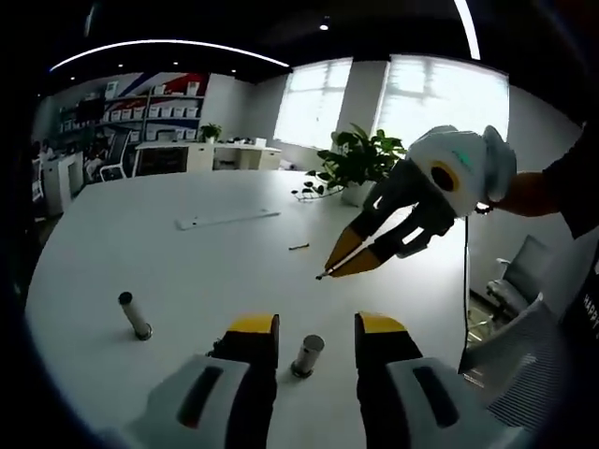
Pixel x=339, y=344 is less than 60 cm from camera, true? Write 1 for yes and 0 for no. 1
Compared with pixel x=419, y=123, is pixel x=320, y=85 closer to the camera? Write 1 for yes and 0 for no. 0
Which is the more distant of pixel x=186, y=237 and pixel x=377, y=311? Pixel x=186, y=237
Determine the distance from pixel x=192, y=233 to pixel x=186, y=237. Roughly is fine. 2 cm
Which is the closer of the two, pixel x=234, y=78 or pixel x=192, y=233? Pixel x=192, y=233
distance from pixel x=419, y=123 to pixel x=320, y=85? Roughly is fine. 211 cm
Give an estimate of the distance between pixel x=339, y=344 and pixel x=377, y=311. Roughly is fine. 11 cm
